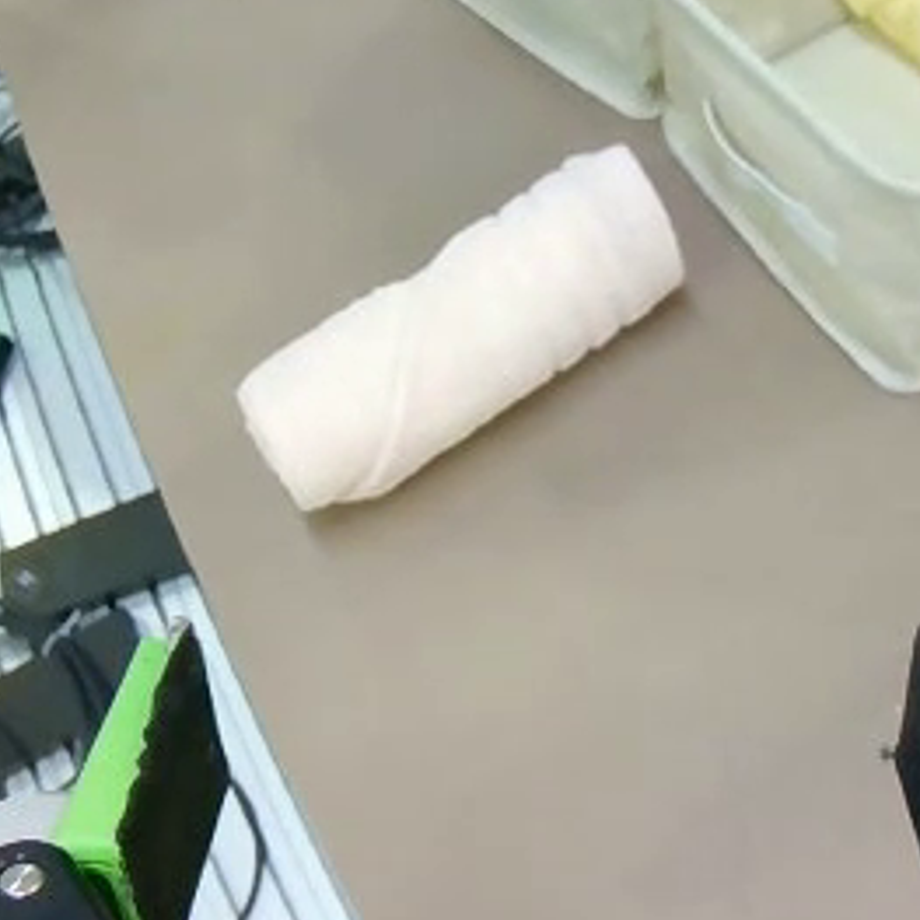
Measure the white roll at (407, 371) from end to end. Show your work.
Actual size ≈ 21.4 cm
Edge pixels: (269, 464), (659, 204)
Apparent size = √((659 − 269)² + (464 − 204)²) = 469 px
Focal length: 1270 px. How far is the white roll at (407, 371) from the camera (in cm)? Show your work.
Depth = focal length × actual size / apparent size = 1270 × 21.4 / 469 = 57.9 cm
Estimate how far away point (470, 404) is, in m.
0.580
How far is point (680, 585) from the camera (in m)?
0.556
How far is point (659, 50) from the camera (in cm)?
65.5
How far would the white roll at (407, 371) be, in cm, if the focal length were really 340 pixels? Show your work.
Depth = focal length × actual size / apparent size = 340 × 21.4 / 469 = 15.5 cm
